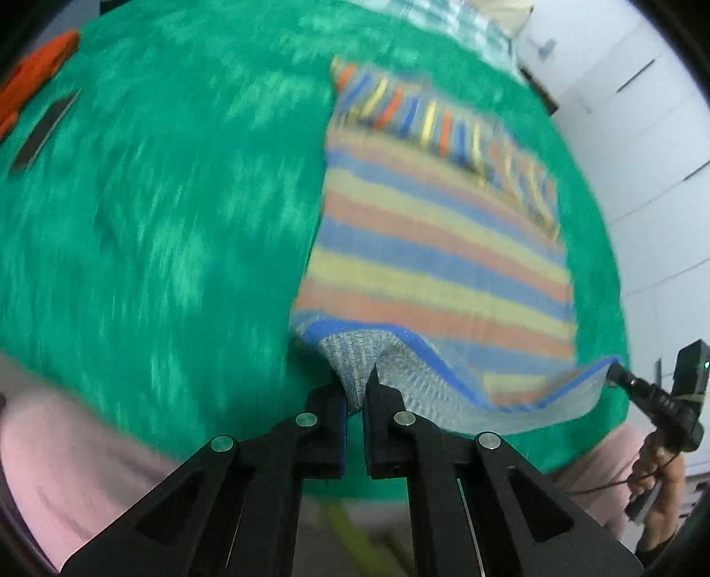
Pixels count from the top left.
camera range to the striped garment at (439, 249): 23 cm
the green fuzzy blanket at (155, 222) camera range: 16 cm
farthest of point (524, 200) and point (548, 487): point (524, 200)
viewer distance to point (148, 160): 17 cm
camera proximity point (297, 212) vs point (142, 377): point (142, 377)
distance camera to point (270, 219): 19 cm
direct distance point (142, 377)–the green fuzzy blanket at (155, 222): 11 cm
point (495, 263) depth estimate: 25 cm
